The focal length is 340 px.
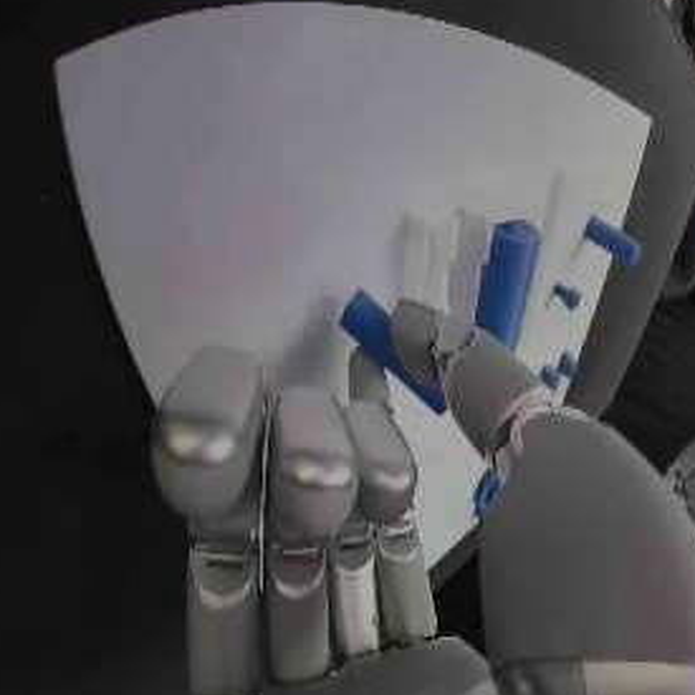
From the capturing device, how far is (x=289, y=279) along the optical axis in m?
0.13

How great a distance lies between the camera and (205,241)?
0.11 m

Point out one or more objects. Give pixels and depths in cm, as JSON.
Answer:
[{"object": "blue bar", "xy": [506, 271], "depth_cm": 15.2}]

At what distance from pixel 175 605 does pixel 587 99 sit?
0.34 meters

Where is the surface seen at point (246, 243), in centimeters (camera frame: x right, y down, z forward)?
(-3.5, -2.9, 11.7)

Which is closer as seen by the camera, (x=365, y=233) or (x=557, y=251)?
(x=365, y=233)

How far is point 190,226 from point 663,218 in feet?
1.80

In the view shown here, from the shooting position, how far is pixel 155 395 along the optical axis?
119mm

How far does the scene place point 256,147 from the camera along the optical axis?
10.6 cm

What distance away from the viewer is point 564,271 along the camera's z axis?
22.5cm

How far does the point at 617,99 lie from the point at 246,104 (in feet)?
0.82

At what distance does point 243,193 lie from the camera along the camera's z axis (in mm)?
110

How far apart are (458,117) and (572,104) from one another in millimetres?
96

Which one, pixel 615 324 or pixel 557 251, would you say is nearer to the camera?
pixel 557 251

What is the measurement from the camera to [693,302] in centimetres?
174.9

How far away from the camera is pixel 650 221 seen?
311 mm

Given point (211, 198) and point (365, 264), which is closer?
point (211, 198)

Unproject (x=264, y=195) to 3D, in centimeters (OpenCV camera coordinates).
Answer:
(-2.9, -4.1, 11.3)
